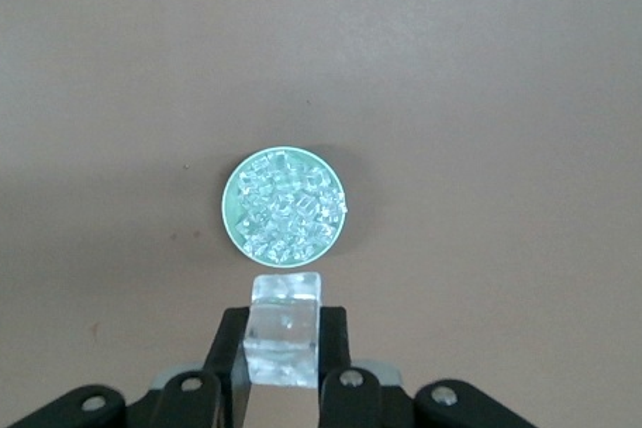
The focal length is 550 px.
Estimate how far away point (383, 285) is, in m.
0.659
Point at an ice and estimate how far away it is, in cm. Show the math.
Location: (283, 320)
Endpoints: (279, 385), (284, 273)
Span in the image = sqrt((284 - 279)^2 + (385 - 273)^2) = 112 px
Real span ≈ 3.3 cm
Depth = focal length * real span / span in the image = 550 * 3.3 / 112 = 16.2 cm
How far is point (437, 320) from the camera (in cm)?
66.5
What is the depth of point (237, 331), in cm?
14.3
